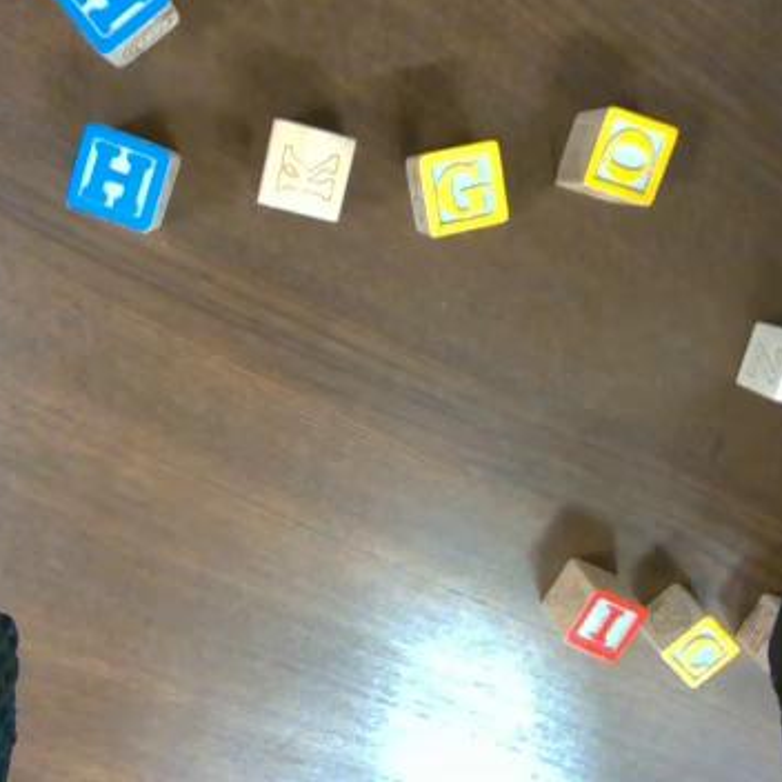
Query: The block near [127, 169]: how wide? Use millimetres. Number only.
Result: 33
